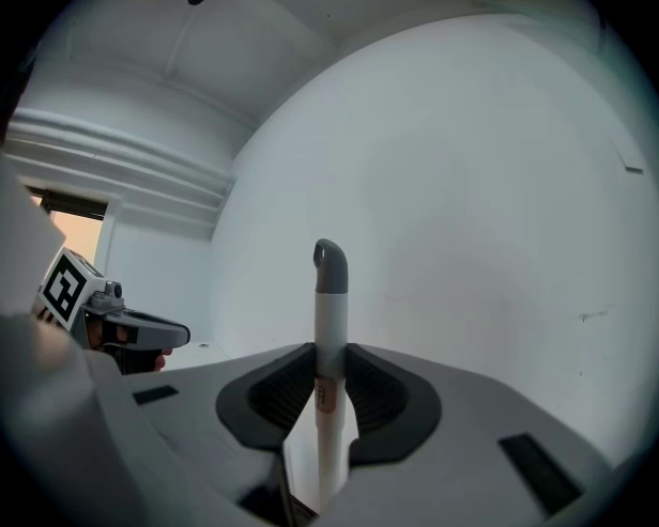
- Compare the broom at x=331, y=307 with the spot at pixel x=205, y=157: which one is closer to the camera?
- the broom at x=331, y=307
